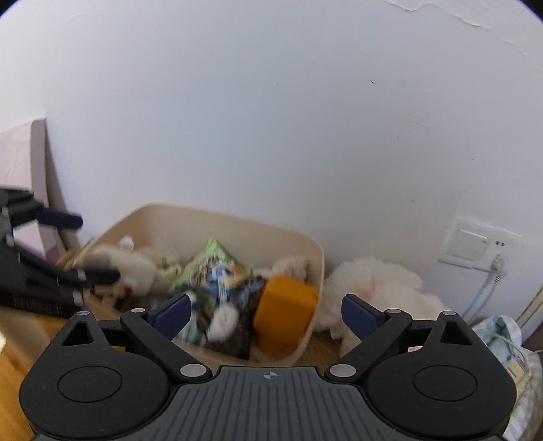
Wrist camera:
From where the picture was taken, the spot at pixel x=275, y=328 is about 7.1 inches away.
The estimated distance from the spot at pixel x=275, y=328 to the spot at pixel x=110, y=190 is 14.8 inches.
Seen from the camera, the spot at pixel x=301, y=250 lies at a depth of 10.3 inches.
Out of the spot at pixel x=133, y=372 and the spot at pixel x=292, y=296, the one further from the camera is the spot at pixel x=292, y=296.
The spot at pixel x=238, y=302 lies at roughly 8.0 inches from the camera.
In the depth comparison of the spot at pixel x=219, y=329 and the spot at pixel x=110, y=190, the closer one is the spot at pixel x=219, y=329.
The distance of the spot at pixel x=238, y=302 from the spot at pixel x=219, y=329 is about 1.4 inches.
